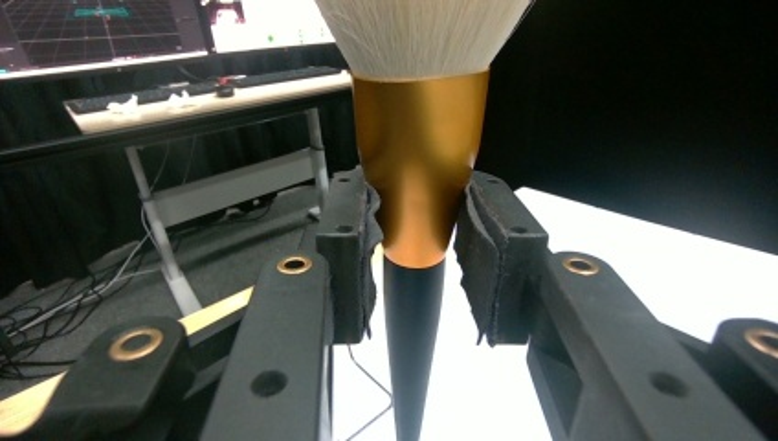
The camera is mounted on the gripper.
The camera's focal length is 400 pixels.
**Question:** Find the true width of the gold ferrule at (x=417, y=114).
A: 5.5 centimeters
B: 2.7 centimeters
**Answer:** B

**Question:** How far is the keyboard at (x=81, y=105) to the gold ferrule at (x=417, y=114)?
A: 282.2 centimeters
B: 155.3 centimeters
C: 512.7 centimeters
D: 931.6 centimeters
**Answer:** B

